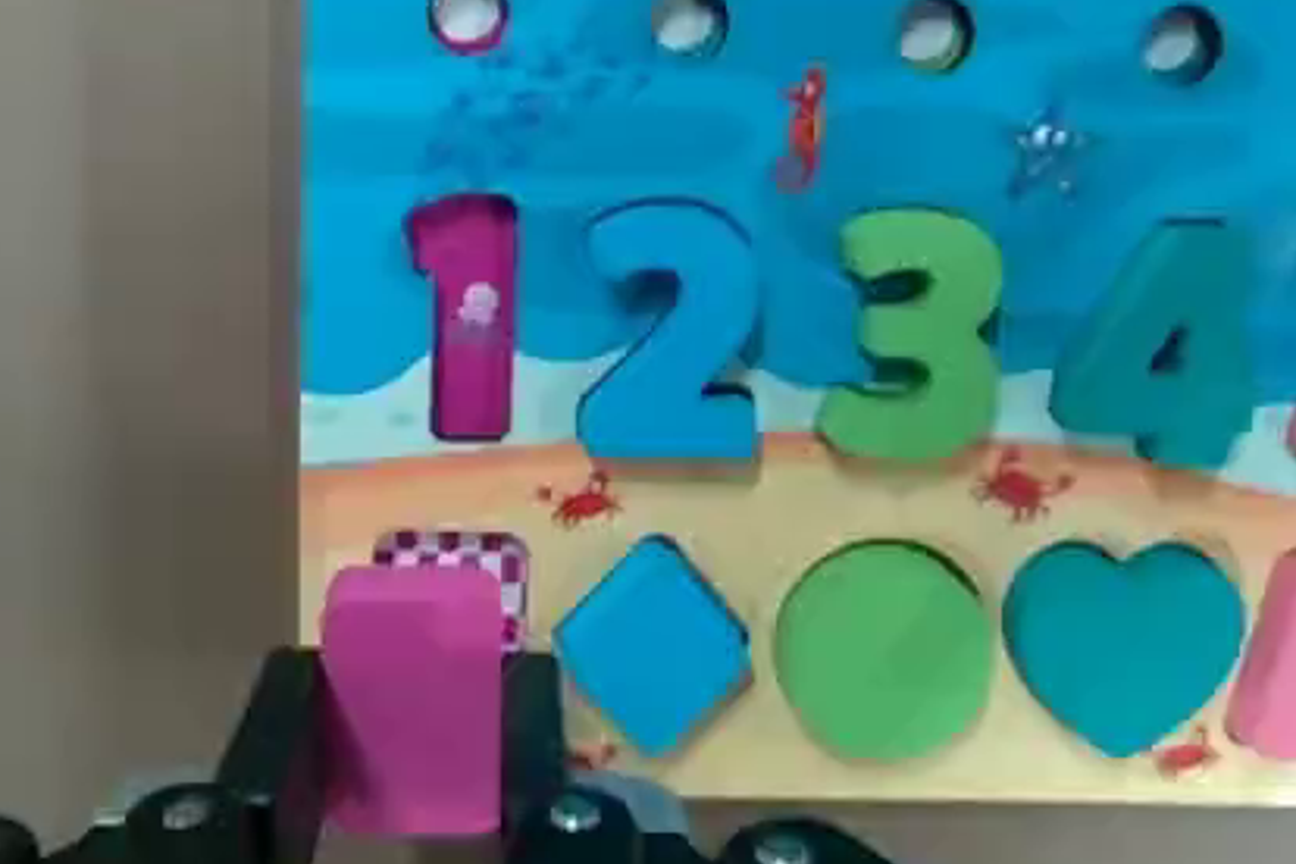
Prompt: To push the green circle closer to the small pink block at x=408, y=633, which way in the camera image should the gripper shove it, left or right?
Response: left

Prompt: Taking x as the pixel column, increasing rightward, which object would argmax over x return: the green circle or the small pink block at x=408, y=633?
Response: the green circle

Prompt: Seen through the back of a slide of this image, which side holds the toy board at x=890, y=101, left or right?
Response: left

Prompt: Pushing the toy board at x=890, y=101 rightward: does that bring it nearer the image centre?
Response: no

